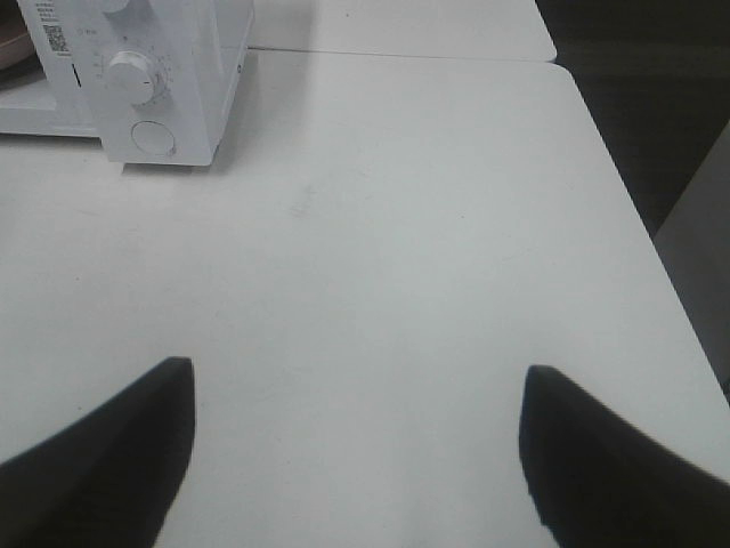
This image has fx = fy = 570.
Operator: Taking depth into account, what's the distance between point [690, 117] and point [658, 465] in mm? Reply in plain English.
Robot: The Euclidean distance from point [690, 117] to point [658, 465] measures 2166 mm.
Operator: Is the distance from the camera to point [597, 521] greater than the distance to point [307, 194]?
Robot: no
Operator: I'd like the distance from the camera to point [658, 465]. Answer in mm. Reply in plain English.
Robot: Point [658, 465] appears at a camera distance of 83 mm.
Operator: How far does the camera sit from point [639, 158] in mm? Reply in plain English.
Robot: The distance from the camera to point [639, 158] is 1757 mm.
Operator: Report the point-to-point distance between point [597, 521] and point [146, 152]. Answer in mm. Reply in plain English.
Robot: The segment joining point [597, 521] and point [146, 152] has a length of 496 mm.
